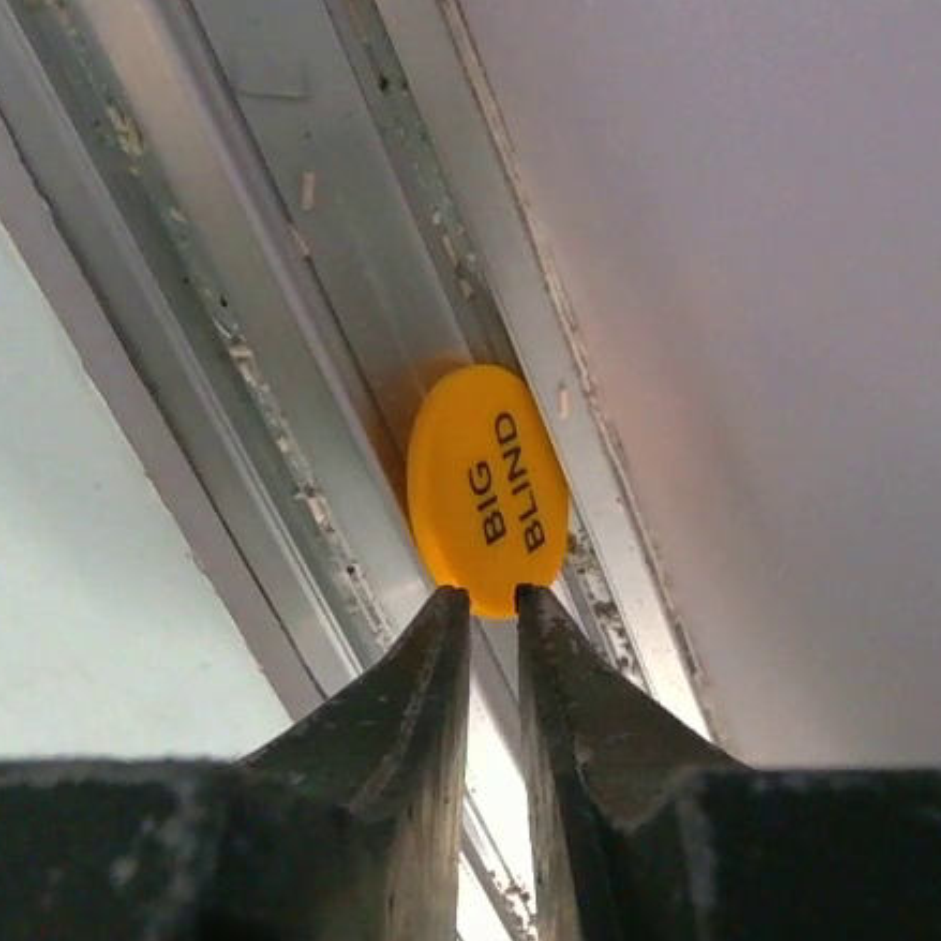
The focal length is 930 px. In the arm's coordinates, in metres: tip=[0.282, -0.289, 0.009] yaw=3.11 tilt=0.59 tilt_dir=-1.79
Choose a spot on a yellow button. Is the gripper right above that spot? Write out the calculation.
Yellow button: pixel (483, 485)
Spot straight below the gripper: (479, 564)
Error right in the picture ≈ 0.002 m
Error up in the picture ≈ 0.013 m
Picture right, in the arm's axes = (cos(yaw), sin(yaw)) = (cos(3.11), sin(3.11)) = (-1.000, 0.032)
Picture up, in the arm's axes = (-sin(yaw), cos(yaw)) = (-0.032, -1.000)
Move = error right × picture right + error up × picture up = 0.002 × (-1.000, 0.032) + 0.013 × (-0.032, -1.000) = (-0.002, -0.013) m
New position = tip + move = (0.282, -0.289) + (-0.002, -0.013) = (0.280, -0.302) m
Distance to move = √((-0.002)² + (-0.013)²) = 0.013 m
Lined up (within 0.02 m)? 0.013 < 0.02, so yes
